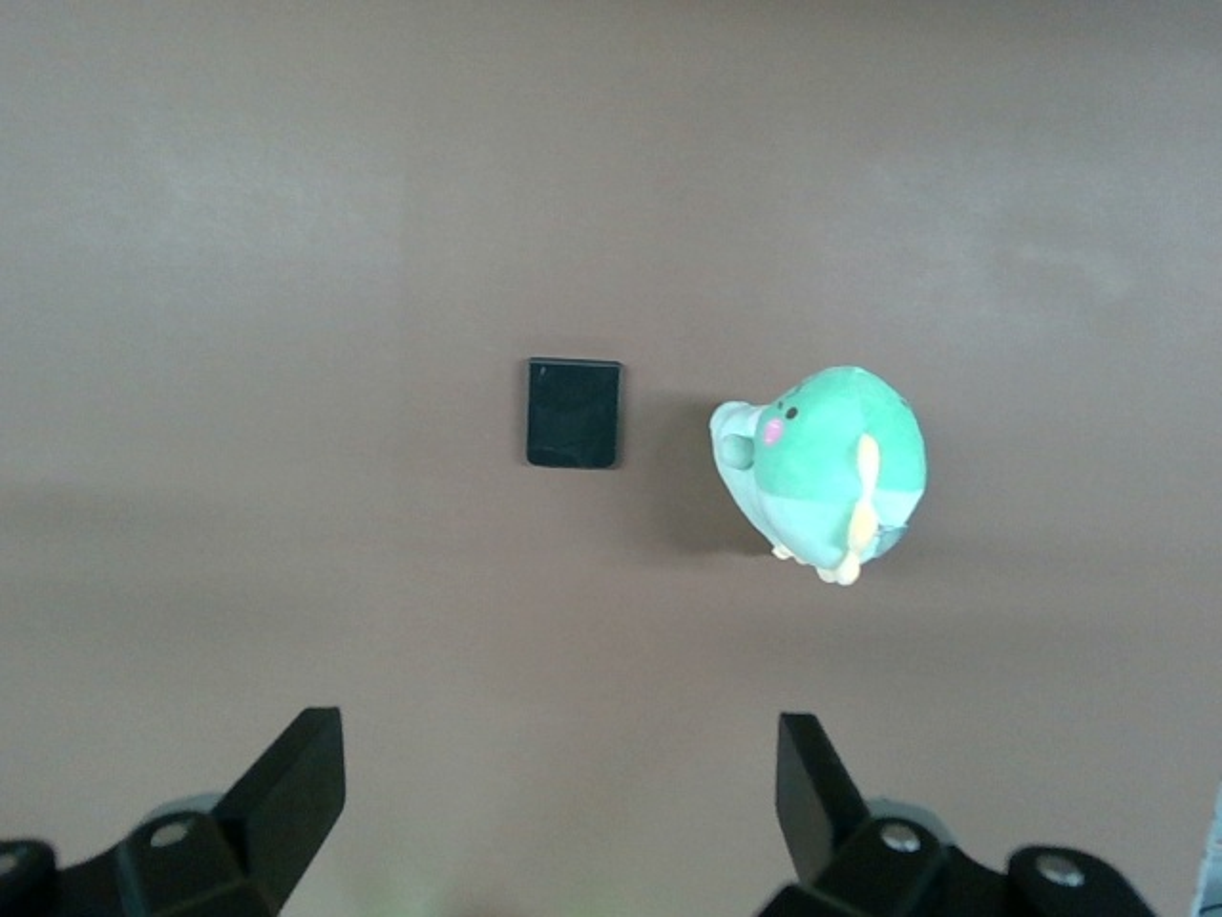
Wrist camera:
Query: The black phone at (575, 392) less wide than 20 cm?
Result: Yes.
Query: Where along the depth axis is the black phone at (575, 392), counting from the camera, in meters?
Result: 0.590 m.
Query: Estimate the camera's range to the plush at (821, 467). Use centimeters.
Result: 42.8 cm.
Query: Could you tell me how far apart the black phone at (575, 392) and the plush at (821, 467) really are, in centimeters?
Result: 22.9 cm.
